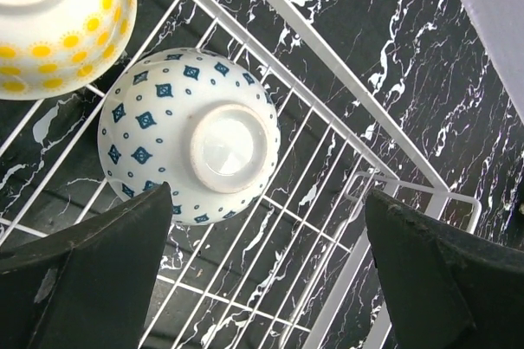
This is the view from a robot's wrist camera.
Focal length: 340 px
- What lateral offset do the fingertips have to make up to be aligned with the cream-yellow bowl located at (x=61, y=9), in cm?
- Approximately 8.5 cm to the left.
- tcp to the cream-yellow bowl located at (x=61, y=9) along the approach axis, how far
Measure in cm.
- About 5.0 cm.
